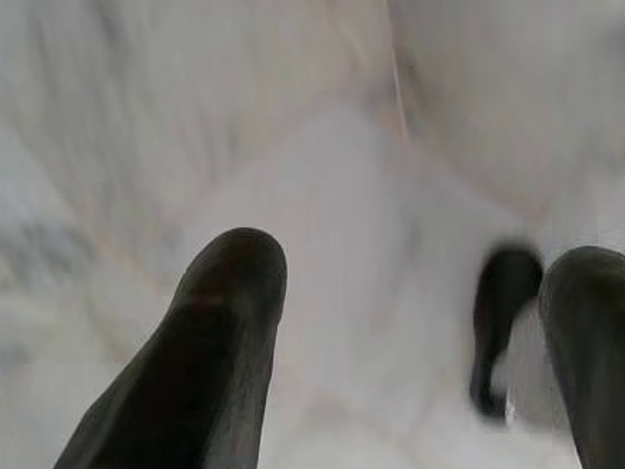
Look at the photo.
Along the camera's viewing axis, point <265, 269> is 3.8 in out.
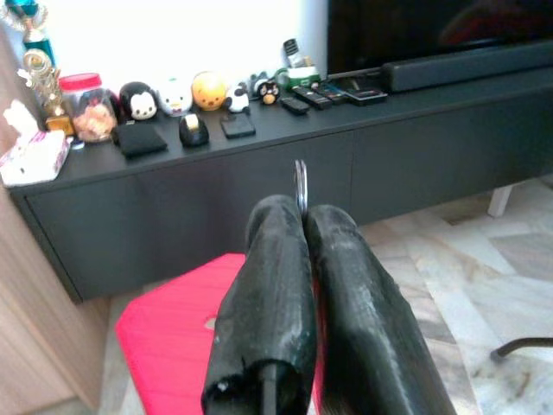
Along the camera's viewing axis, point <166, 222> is 34.1 in out.
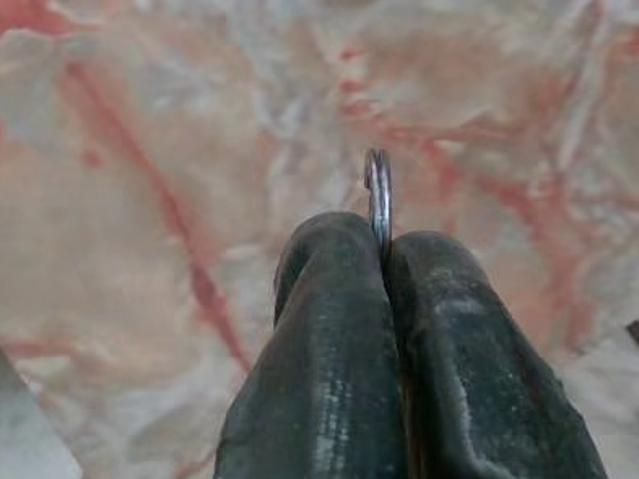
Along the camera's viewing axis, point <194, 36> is 15.9 in out.
